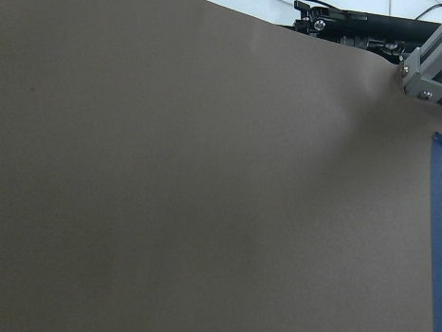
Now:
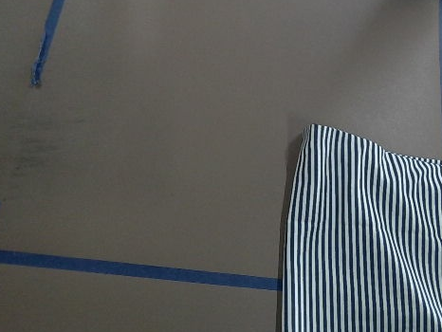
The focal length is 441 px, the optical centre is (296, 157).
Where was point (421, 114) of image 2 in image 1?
out of view
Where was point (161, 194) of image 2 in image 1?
out of view
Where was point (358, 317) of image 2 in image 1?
out of view
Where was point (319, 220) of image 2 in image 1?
out of view
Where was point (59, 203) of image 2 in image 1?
out of view
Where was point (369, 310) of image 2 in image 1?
out of view
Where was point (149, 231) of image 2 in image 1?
out of view
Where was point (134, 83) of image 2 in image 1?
out of view
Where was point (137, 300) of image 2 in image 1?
out of view
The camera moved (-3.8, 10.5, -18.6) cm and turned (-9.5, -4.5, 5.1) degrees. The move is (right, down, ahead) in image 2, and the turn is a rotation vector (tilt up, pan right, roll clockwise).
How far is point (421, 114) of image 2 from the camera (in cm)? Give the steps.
In image 1: out of view, so can't triangulate
Estimated depth: about 46.4 cm
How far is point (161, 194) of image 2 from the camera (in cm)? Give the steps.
In image 1: out of view, so can't triangulate
Estimated depth: about 38.0 cm
